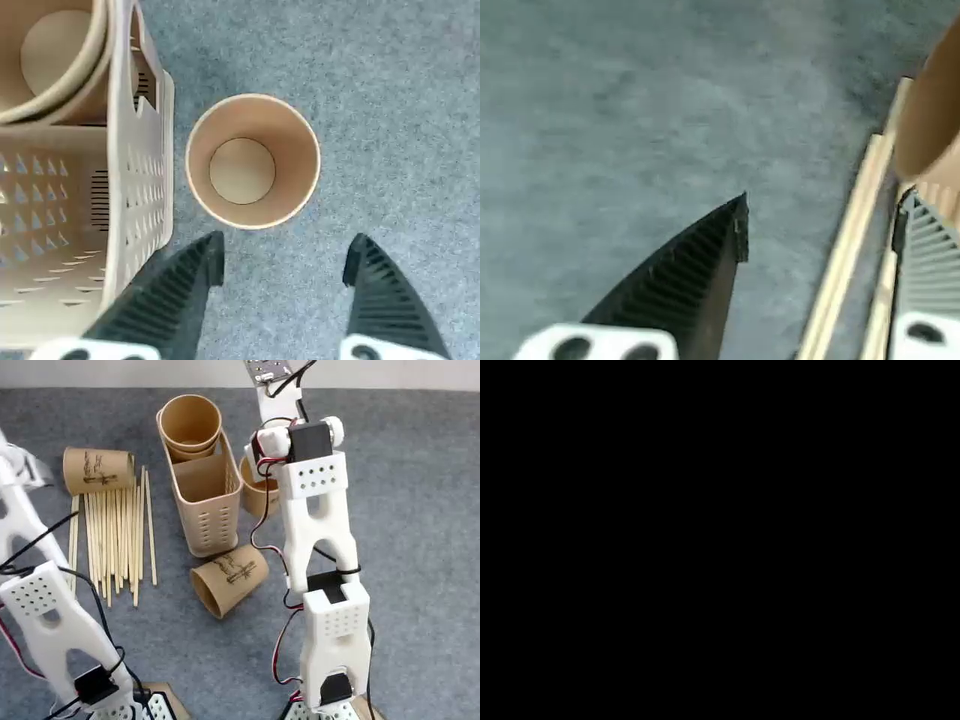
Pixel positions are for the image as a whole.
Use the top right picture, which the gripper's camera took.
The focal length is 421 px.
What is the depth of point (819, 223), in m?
0.198
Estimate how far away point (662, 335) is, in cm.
7.6
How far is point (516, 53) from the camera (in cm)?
18.7
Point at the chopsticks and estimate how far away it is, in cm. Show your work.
Location: (846, 247)
Edges: (842, 219), (867, 228)
Span in pixels = sqrt((867 - 842)^2 + (228 - 219)^2) = 27 px
True span ≈ 1.2 cm
Distance from the camera = focal length * true span / span in pixels = 421 * 1.2 / 27 = 18.7 cm
